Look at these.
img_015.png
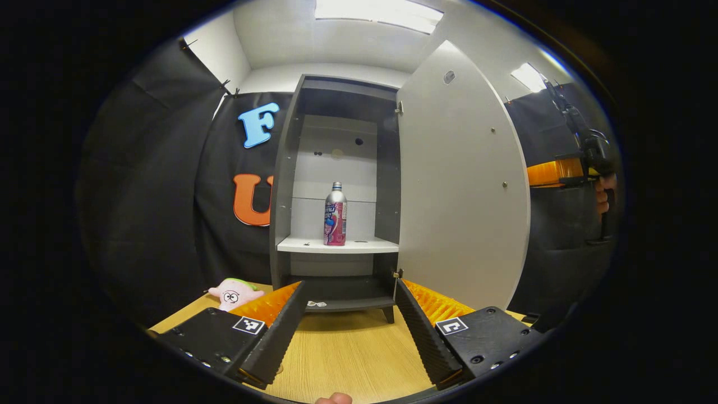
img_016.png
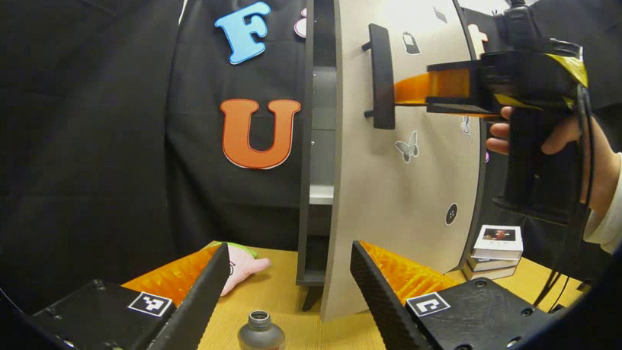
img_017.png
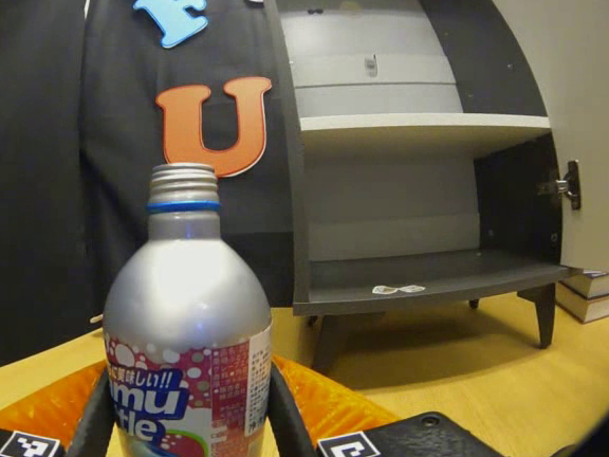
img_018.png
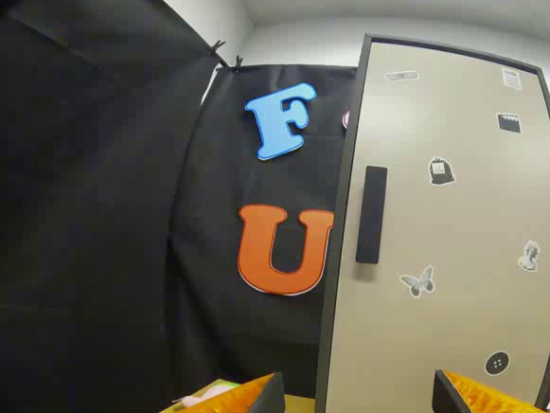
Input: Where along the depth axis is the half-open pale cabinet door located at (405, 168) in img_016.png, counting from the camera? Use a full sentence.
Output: The distance between the lens and the half-open pale cabinet door located at (405, 168) in img_016.png is 30.1cm.
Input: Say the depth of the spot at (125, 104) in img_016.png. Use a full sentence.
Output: Relative to the camera, the spot at (125, 104) in img_016.png sits at a depth of 65.8cm.
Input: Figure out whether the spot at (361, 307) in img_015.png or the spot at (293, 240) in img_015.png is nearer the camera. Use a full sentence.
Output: Weighing the spot at (293, 240) in img_015.png against the spot at (361, 307) in img_015.png for camera distance, the nearer is the spot at (361, 307) in img_015.png.
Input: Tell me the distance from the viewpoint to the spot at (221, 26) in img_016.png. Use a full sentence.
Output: The z-distance from the camera to the spot at (221, 26) in img_016.png is 86.5cm.
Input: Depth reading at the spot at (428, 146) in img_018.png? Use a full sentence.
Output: As far as I can tell, the spot at (428, 146) in img_018.png is 40.7cm from the camera.
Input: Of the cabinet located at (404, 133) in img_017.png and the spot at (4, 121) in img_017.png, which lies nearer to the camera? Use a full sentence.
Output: Between the cabinet located at (404, 133) in img_017.png and the spot at (4, 121) in img_017.png, the one closer to the camera is the cabinet located at (404, 133) in img_017.png.
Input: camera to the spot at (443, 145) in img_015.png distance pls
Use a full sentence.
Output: The spot at (443, 145) in img_015.png sits 34.3cm from the camera.
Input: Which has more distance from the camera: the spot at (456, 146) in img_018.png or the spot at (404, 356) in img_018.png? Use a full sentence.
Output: As for the spot at (404, 356) in img_018.png and the spot at (456, 146) in img_018.png, the farther away is the spot at (456, 146) in img_018.png.
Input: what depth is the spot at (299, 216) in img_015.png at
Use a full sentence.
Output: From where the picture was taken, the spot at (299, 216) in img_015.png is about 69.3cm away.
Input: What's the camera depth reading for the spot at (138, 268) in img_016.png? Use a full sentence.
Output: Measured from the camera, the spot at (138, 268) in img_016.png is 72.6cm away.
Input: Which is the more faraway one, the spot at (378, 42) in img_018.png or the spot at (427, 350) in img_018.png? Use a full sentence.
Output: Of the spot at (378, 42) in img_018.png and the spot at (427, 350) in img_018.png, the more remote from the camera is the spot at (378, 42) in img_018.png.
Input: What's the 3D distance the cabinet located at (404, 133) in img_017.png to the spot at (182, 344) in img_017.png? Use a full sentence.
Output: The actual distance between the cabinet located at (404, 133) in img_017.png and the spot at (182, 344) in img_017.png is close to 34.7cm.
